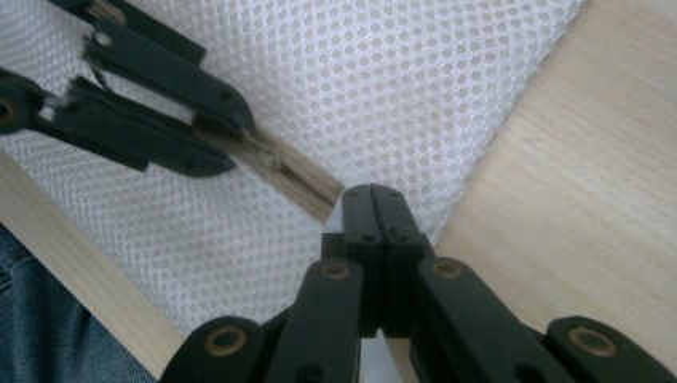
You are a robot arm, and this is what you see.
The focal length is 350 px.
Question: distance camera the zipper
Answer: about 10.9cm

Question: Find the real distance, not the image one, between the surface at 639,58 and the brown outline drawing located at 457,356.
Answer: The camera can't see the brown outline drawing from here.

